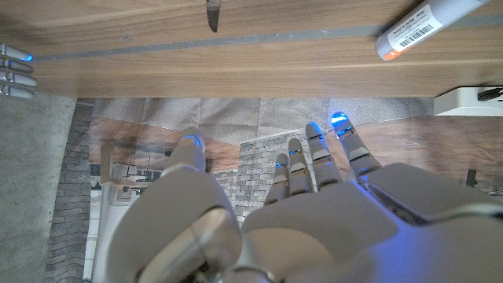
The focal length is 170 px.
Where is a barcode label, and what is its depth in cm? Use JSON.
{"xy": [416, 27], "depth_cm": 20.8}
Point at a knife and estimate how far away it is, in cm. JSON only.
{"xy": [214, 22], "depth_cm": 26.5}
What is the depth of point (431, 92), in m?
0.440
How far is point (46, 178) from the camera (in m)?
0.704
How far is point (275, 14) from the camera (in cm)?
24.4
